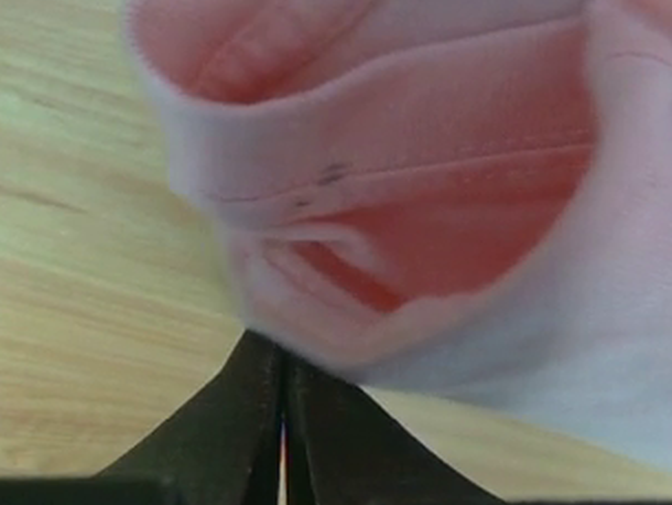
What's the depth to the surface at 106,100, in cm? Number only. 12
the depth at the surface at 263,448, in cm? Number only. 9
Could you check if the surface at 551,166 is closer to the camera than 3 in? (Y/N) N
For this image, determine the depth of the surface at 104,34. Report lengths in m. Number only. 0.12
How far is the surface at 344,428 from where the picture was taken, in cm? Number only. 10
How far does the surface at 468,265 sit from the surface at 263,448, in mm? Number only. 53
